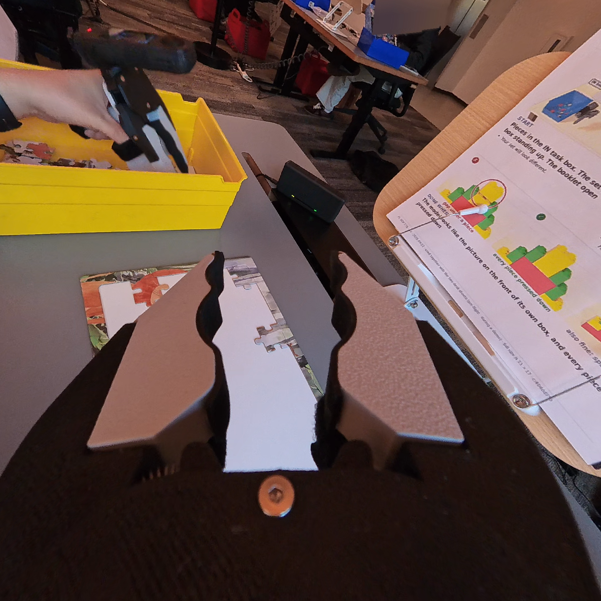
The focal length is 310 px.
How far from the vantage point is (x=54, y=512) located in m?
0.052

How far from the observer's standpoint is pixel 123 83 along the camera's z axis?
31.9cm

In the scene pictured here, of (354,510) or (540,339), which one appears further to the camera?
(540,339)

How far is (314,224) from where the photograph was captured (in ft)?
1.859

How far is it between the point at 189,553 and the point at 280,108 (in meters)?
3.190

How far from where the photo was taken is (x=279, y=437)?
322 mm

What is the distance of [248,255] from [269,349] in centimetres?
15.5

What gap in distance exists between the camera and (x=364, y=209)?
2177mm

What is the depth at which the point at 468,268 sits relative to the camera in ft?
1.061

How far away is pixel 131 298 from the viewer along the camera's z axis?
33.9 cm

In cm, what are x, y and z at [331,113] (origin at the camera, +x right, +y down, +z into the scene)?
(30.7, -195.3, 308.8)

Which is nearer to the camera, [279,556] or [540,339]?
[279,556]

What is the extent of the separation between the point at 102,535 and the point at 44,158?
0.528 m

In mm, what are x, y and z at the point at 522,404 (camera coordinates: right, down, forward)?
(187, 86, 284)

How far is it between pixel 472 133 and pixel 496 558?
1.280 ft

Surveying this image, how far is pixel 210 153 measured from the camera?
460mm

